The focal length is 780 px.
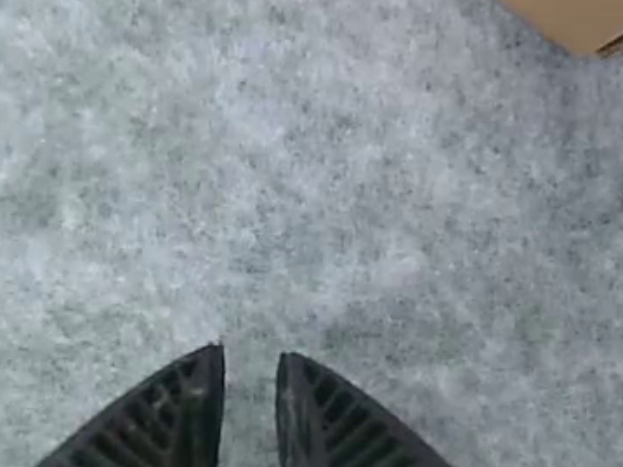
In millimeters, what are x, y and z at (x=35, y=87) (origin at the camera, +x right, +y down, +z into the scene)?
(-50, -26, 142)

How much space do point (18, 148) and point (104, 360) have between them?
0.04 metres

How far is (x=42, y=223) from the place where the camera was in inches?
5.48

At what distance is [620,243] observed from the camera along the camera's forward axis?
151mm

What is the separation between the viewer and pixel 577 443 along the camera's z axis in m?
0.15

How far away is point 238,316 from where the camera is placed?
0.14m

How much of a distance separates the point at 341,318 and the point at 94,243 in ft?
0.15

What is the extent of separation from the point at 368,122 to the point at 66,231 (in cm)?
5.9

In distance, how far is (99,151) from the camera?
142 mm

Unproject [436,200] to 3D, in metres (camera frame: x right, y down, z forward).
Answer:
(0.024, -0.006, 0.149)

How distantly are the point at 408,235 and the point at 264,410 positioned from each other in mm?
42

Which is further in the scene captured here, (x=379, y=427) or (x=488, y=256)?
(x=488, y=256)

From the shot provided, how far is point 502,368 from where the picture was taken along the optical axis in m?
0.14

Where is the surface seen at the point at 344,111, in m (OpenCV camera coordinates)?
(0.006, -0.023, 0.149)

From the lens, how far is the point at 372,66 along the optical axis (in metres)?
0.15

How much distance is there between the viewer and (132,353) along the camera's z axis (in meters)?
0.14

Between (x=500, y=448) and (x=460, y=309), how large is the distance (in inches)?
1.04

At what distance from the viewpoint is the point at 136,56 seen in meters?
0.14

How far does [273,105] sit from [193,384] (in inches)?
2.25

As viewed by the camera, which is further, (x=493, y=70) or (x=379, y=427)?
(x=493, y=70)
